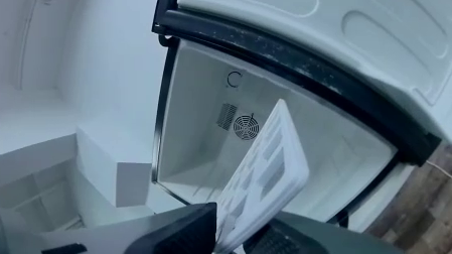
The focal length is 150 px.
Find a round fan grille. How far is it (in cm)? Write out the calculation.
Position in the image: (245, 127)
Edges: (233, 130), (257, 125)
Span in pixels = √((257 - 233)² + (130 - 125)²) = 25 px
Real span ≈ 7.7 cm
Depth = focal length · real span / span in pixels = 150 · 7.7 / 25 = 46.2 cm
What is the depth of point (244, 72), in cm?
41.0
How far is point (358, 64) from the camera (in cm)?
11.6
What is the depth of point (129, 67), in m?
0.726
